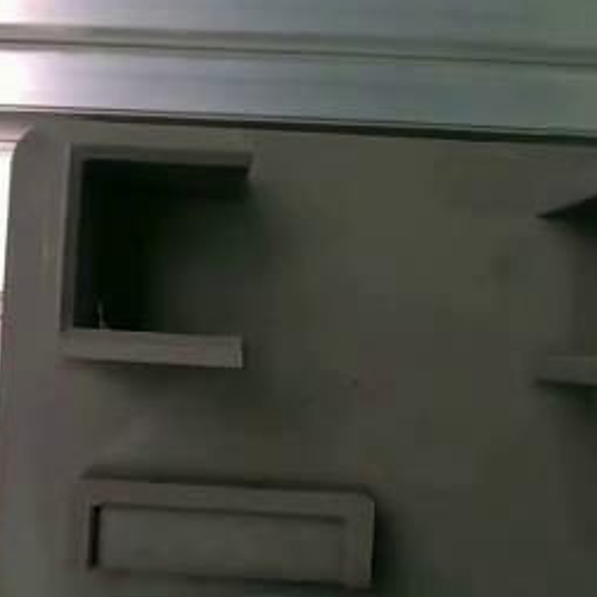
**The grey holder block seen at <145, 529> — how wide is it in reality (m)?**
0.017 m

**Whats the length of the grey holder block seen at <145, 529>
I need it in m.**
0.056 m

